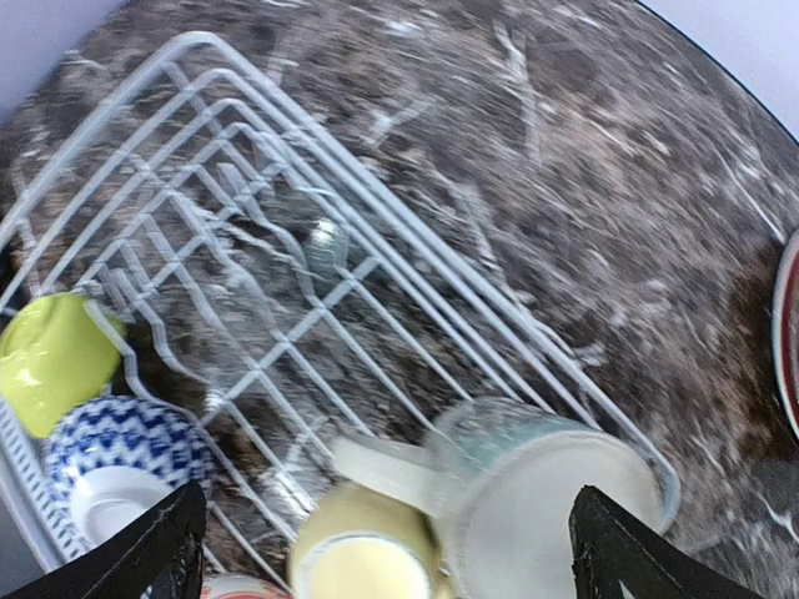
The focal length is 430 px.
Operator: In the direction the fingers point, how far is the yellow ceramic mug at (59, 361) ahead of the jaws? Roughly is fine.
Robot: 11 centimetres forward.
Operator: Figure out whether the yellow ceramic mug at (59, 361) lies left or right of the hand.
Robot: Left for the yellow ceramic mug at (59, 361).
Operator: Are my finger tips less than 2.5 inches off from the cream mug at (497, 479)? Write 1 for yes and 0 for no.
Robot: 1
